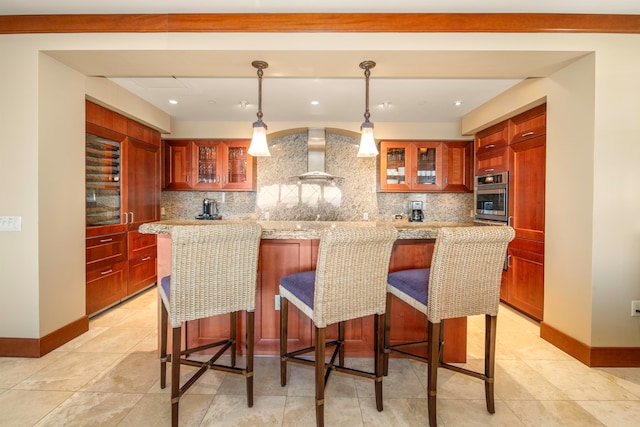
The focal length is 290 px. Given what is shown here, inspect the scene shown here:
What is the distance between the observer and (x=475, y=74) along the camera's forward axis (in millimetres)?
2469

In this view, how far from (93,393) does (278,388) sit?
3.73 feet

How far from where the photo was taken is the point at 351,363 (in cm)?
215

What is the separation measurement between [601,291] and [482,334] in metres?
0.96

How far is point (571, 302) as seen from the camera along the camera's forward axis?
2334 millimetres

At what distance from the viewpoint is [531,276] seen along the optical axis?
3033mm

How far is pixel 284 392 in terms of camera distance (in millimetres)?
1835

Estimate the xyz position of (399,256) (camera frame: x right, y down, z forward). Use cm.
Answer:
(58, 31, 214)

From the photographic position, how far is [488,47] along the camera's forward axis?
2.11 metres

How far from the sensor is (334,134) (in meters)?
4.77

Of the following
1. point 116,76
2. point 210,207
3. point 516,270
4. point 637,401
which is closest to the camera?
point 637,401

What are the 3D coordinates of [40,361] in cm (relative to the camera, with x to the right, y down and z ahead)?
(-206, 109, 217)

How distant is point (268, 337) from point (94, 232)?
2177 mm

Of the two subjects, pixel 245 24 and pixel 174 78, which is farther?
pixel 174 78

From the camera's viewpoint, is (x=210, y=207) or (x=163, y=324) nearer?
(x=163, y=324)

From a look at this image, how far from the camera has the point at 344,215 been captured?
15.6 feet

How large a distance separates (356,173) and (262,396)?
11.7ft

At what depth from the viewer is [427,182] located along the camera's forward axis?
4.49m

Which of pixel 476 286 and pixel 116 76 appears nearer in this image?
pixel 476 286

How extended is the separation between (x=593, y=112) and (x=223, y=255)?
2.78 meters

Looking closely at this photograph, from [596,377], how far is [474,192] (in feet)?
8.31

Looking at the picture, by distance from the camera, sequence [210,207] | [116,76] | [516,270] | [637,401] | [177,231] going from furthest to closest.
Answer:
[210,207], [516,270], [116,76], [637,401], [177,231]

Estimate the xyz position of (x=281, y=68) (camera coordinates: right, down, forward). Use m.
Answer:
(-0.32, -1.19, 2.42)
